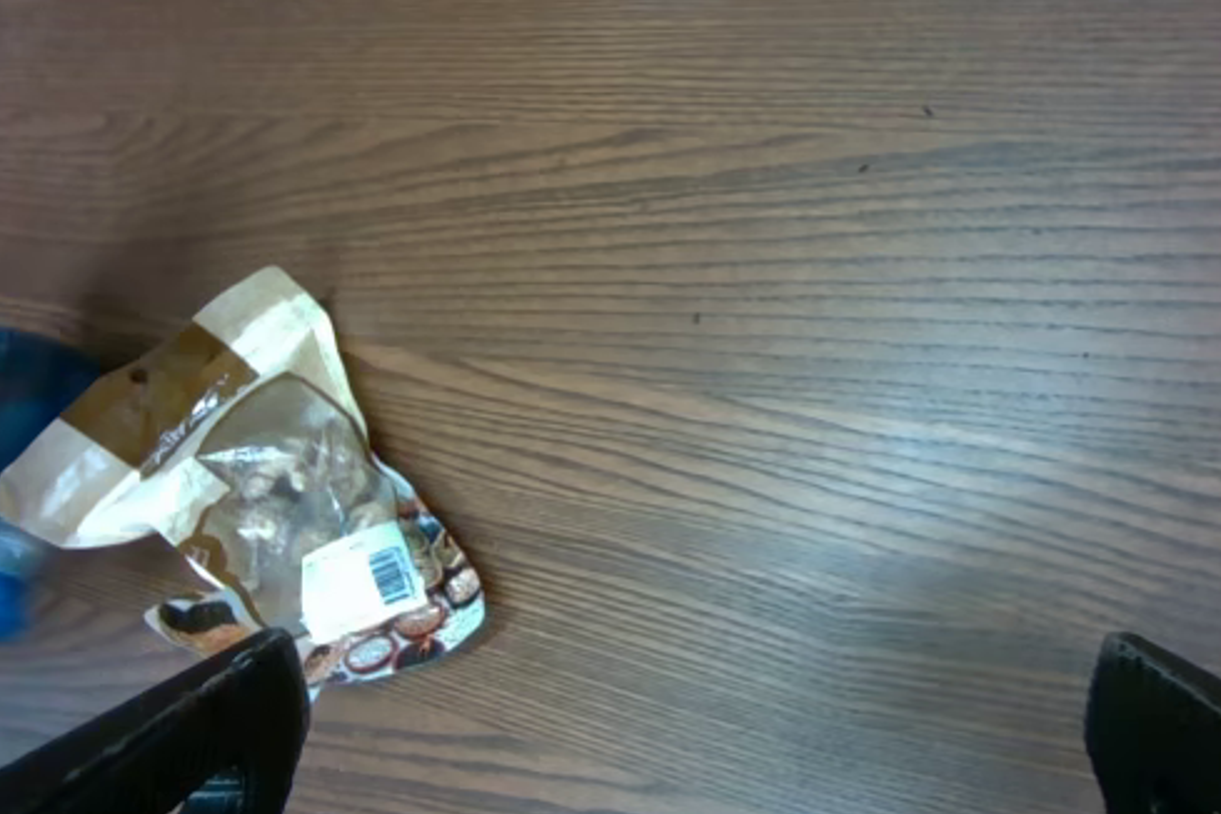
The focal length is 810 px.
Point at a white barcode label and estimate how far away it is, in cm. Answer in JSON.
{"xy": [358, 573], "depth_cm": 35.0}
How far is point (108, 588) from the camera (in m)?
0.442
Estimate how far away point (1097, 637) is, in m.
0.294
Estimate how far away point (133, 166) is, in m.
0.488
